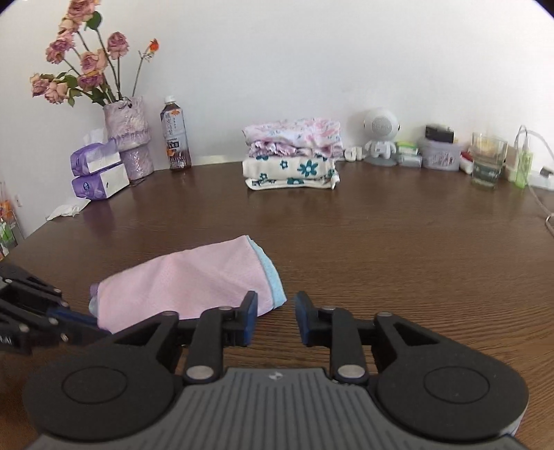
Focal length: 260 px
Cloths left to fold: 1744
Prompt: In this picture, how far from the camera is the spot at pixel (101, 91), in inches? Return JSON.
Response: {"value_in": 20}

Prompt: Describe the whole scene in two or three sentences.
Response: A dark brown table stands against a pale wall, with a folded light-coloured cloth lying on it near the black gripper. Along the back are a vase of pink flowers, a bottle, a stack of folded fabric or packages and several small containers. Part of a black device shows at the left edge.

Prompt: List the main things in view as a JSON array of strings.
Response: ["table", "cloth", "vase of flowers", "bottle", "purple and white boxes", "stack of folded fabric or packages", "small containers", "glass", "black gripper", "black device"]

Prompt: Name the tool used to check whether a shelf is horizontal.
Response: A spirit level

Prompt: Okay, the brown table at (381, 242) versus the bottle at (175, 138): which one's closer to the camera? Return JSON.
Response: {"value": "brown table"}

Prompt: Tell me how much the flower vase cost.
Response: The photo can't show its price.

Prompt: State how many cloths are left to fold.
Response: 1744 cloths

